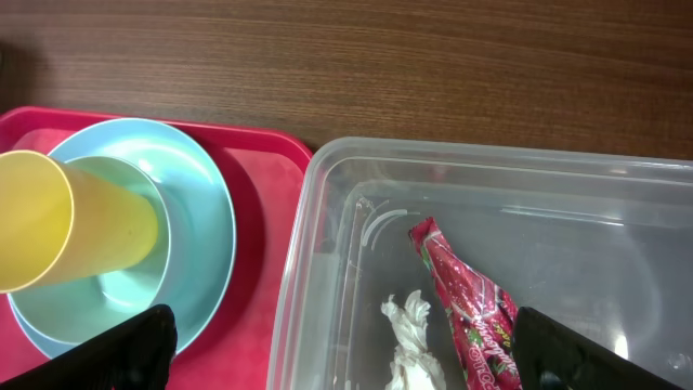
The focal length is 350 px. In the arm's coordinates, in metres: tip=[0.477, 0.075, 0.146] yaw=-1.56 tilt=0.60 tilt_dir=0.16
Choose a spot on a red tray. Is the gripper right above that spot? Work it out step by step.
Red tray: at (261, 157)
Where the gripper would land: (365, 280)
Error right in the picture ≈ -0.078 m
Error up in the picture ≈ 0.088 m
Picture right, in the arm's axes = (cos(yaw), sin(yaw)) = (cos(-1.56), sin(-1.56)) = (0.011, -1.000)
Picture up, in the arm's axes = (-sin(yaw), cos(yaw)) = (1.000, 0.011)
Move = error right × picture right + error up × picture up = -0.078 × (0.011, -1.000) + 0.088 × (1.000, 0.011) = (0.087, 0.079) m
Target = tip + move = (0.477, 0.075) + (0.087, 0.079) = (0.564, 0.154) m
Length of the move = √(0.087² + 0.079²) = 0.118 m
Lined up (within 0.02 m)? 0.118 ≥ 0.02, so no
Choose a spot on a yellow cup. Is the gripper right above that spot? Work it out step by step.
Yellow cup: at (78, 225)
Where the gripper would land: (365, 280)
Error right in the picture ≈ -0.144 m
Error up in the picture ≈ 0.031 m
Picture right, in the arm's axes = (cos(yaw), sin(yaw)) = (cos(-1.56), sin(-1.56)) = (0.011, -1.000)
Picture up, in the arm's axes = (-sin(yaw), cos(yaw)) = (1.000, 0.011)
Move = error right × picture right + error up × picture up = -0.144 × (0.011, -1.000) + 0.031 × (1.000, 0.011) = (0.029, 0.144) m
Target = tip + move = (0.477, 0.075) + (0.029, 0.144) = (0.506, 0.219) m
Length of the move = √(0.029² + 0.144²) = 0.147 m
Lined up (within 0.02 m)? 0.147 ≥ 0.02, so no
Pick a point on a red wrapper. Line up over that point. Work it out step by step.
Red wrapper: at (480, 307)
Where the gripper would land: (365, 280)
Error right in the picture ≈ 0.069 m
Error up in the picture ≈ -0.013 m
Picture right, in the arm's axes = (cos(yaw), sin(yaw)) = (cos(-1.56), sin(-1.56)) = (0.011, -1.000)
Picture up, in the arm's axes = (-sin(yaw), cos(yaw)) = (1.000, 0.011)
Move = error right × picture right + error up × picture up = 0.069 × (0.011, -1.000) + (-0.013) × (1.000, 0.011) = (-0.012, -0.069) m
Target = tip + move = (0.477, 0.075) + (-0.012, -0.069) = (0.465, 0.006) m
Length of the move = √((-0.012)² + (-0.069)²) = 0.070 m
Lined up before moving (within 0.02 m)? 0.070 ≥ 0.02, so no
